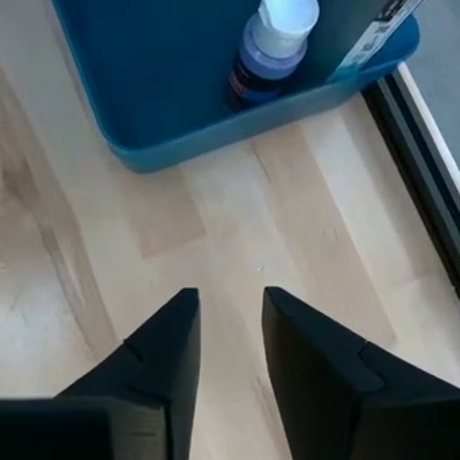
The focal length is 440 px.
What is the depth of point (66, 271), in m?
0.27
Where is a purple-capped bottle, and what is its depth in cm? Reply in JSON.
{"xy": [279, 27], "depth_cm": 19.7}
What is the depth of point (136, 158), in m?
0.23
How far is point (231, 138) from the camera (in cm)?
26.5
